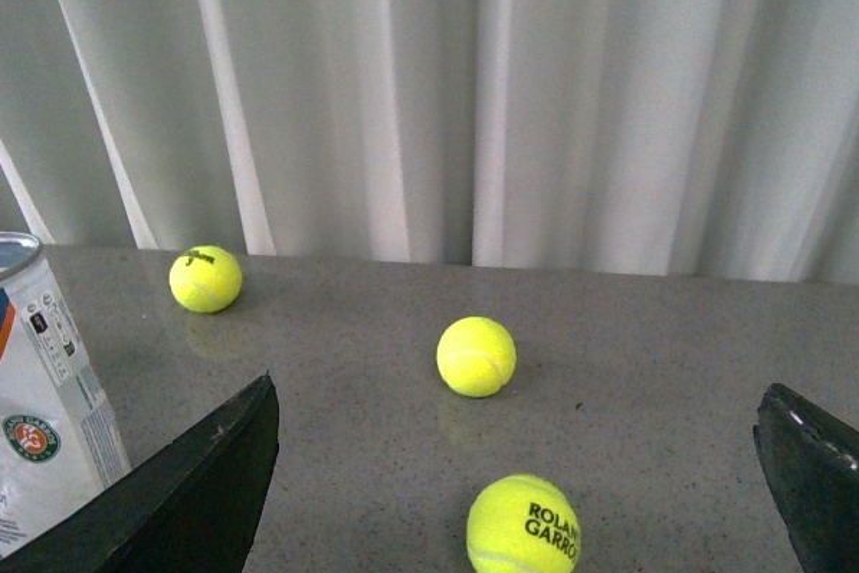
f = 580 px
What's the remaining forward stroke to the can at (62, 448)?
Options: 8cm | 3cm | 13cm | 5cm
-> 13cm
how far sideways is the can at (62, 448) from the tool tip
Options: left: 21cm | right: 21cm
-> left: 21cm
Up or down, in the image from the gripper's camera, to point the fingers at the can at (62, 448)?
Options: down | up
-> down
